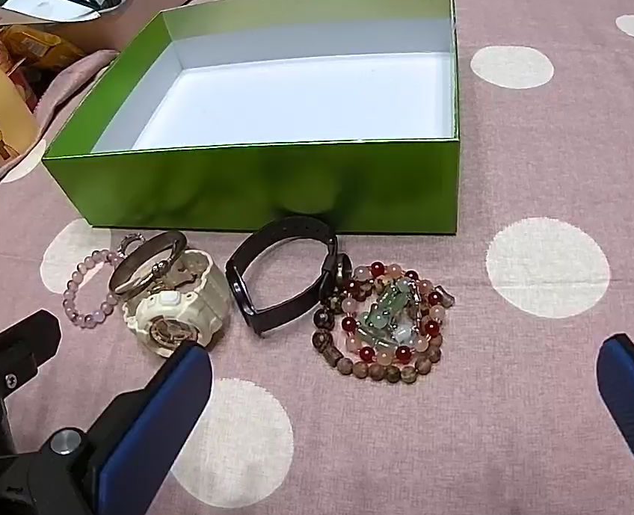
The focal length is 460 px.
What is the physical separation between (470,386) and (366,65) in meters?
0.29

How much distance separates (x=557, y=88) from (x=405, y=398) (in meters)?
0.27

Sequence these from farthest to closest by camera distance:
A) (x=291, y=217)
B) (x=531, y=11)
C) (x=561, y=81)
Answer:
(x=531, y=11) → (x=561, y=81) → (x=291, y=217)

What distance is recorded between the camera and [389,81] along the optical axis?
35.6cm

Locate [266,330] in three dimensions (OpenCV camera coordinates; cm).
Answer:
(-2.9, 4.1, 25.4)

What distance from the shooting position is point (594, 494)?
0.537ft

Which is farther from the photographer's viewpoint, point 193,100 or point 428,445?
point 193,100

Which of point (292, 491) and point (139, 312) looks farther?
point (139, 312)

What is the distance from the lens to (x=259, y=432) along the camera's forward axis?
0.729 feet

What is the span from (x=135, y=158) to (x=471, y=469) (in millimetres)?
243

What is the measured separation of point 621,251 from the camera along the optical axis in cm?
22.8

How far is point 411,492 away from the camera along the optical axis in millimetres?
189

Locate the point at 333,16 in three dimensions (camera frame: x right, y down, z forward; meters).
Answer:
(0.007, -0.206, 0.360)

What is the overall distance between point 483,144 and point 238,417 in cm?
23.6

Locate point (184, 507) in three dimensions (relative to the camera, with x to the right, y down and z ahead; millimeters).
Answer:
(-73, 128, 206)

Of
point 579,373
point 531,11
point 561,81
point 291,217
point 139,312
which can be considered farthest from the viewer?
point 531,11

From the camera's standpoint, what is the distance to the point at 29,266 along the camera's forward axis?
1.078 feet

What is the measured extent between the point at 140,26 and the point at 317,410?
20.12 inches

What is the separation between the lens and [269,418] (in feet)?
0.74

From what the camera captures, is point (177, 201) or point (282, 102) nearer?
point (177, 201)

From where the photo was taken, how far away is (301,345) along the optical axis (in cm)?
24.5

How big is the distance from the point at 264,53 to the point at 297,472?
14.04 inches

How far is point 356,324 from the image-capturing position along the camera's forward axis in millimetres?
238
